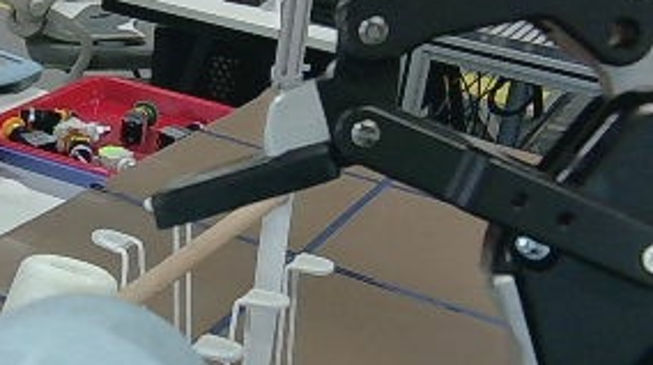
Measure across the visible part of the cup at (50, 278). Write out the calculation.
Physical size ≈ 5.2 cm
Opposite edges: (13, 284), (104, 270)
Size in the image = √((104 − 13)² + (284 − 270)²) = 92 px
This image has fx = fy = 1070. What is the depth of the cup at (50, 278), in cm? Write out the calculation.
Distance = focal length × physical size / size in the image = 1070 × 5.2 / 92 = 60.5 cm
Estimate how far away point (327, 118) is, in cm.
19.9
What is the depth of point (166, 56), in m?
2.268
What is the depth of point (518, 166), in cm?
19.2
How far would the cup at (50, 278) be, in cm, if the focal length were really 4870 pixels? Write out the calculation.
Distance = focal length × physical size / size in the image = 4870 × 5.2 / 92 = 275.3 cm
